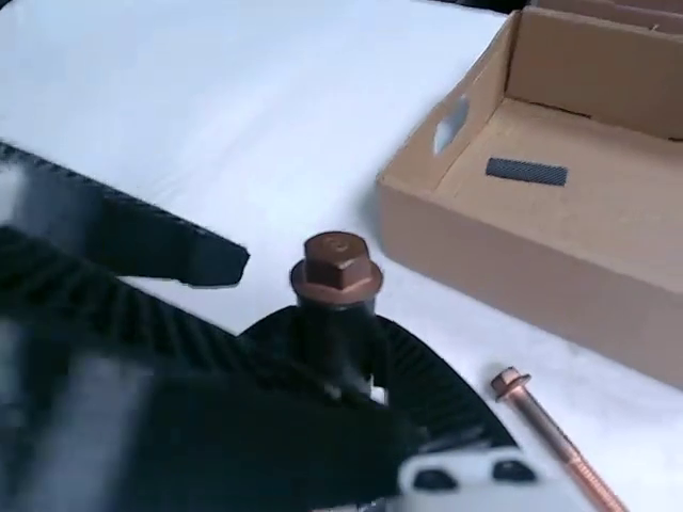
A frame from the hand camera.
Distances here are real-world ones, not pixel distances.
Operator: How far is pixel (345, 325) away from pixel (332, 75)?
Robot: 0.364 metres
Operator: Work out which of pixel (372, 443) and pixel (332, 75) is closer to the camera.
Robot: pixel (372, 443)
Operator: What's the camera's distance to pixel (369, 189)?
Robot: 0.336 metres
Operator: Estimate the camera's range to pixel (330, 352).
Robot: 0.117 metres
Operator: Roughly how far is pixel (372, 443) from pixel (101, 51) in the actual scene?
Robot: 0.543 metres
